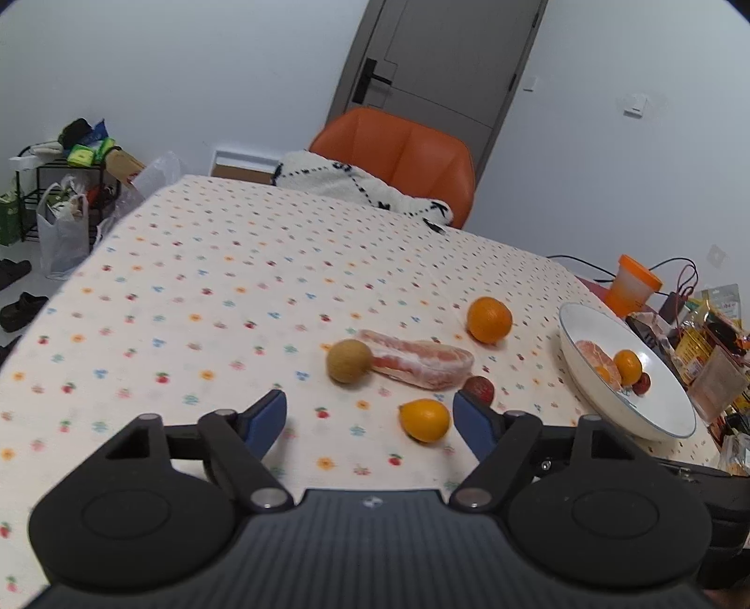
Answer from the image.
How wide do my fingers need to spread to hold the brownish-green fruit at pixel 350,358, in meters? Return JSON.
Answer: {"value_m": 0.026}
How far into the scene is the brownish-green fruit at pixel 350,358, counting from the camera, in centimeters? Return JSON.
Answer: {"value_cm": 19.5}
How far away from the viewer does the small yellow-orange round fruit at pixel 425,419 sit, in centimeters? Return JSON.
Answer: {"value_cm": 17.8}
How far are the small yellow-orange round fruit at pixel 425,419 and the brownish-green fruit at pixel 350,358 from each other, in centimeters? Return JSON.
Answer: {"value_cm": 5.4}
